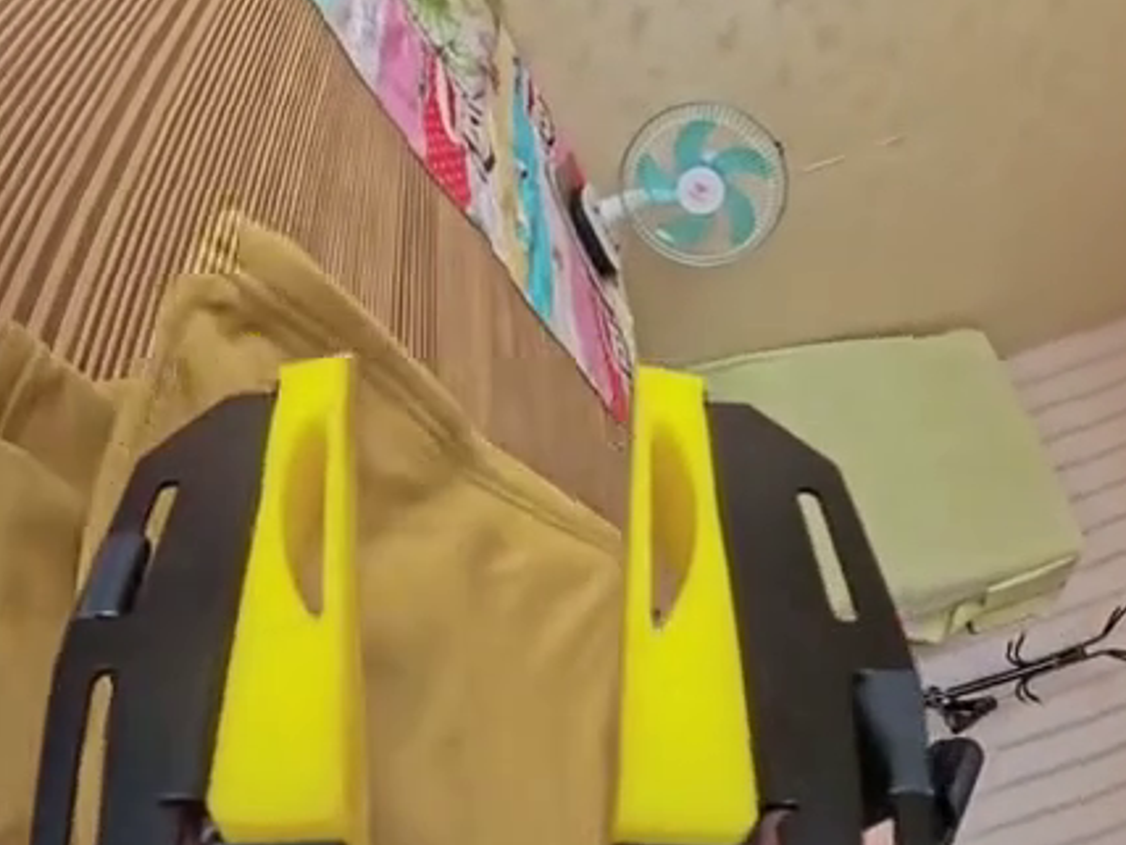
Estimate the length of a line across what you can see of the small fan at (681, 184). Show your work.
Physical size ≈ 41.0 cm
Edges: (618, 188), (786, 180)
Apparent size = √((786 - 618)² + (188 - 180)²) = 168 px
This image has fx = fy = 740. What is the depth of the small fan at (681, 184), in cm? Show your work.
Depth = focal length × physical size / apparent size = 740 × 41.0 / 168 = 180.6 cm
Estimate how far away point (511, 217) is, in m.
1.263
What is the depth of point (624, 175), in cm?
177.7
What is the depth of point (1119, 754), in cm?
192.4
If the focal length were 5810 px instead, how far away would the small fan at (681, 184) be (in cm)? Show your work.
Depth = focal length × physical size / apparent size = 5810 × 41.0 / 168 = 1417.9 cm
